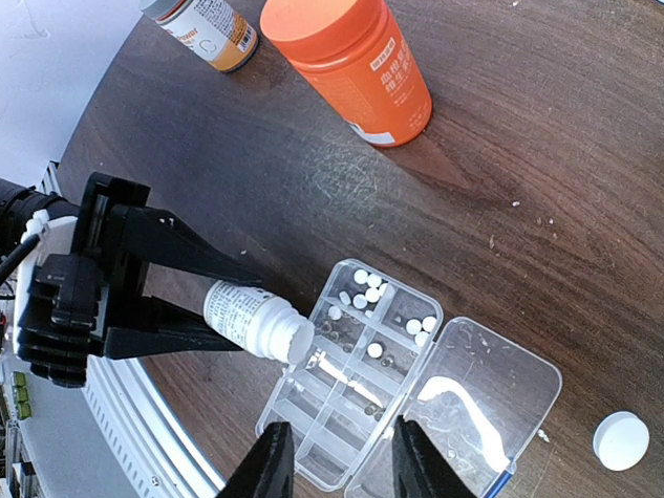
The spot at column 517, row 293 and the spot at column 277, row 155: which is further from the camera? Answer in JSON.
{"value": "spot at column 277, row 155"}
distance from the spot at column 110, row 218 to the spot at column 116, row 380 (centimeters)? Answer in JSON.
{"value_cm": 24.6}
For this image, determine the depth of the spot at column 116, row 380. [centimeters] Answer in JSON.
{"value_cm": 30.5}
